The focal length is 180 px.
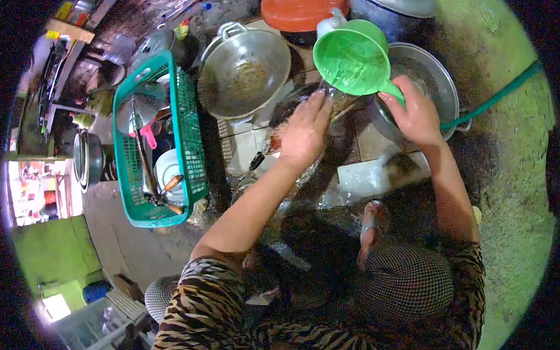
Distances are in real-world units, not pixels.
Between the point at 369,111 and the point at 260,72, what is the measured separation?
1.550ft

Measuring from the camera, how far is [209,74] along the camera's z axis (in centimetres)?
64.0

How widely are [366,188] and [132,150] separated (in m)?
0.99

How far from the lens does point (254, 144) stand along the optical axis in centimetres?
73.4

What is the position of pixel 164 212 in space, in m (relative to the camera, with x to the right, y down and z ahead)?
(-0.441, 0.146, 0.583)

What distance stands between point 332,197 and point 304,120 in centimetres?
42.2

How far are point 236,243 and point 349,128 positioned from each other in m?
0.57

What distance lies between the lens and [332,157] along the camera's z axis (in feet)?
2.20

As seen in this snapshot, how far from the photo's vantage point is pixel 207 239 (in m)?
0.30

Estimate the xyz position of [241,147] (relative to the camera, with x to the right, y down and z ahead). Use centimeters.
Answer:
(-16.0, -11.2, 73.7)

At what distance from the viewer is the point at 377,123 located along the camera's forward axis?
61.1cm

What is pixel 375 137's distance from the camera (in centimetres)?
62.0

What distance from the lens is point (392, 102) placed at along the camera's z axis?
0.25m

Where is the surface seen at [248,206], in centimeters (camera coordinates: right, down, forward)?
(-5.5, 5.6, 31.5)

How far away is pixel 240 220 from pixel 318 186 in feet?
1.45

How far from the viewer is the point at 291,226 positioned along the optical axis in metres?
0.66

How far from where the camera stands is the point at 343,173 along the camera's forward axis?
66.7cm
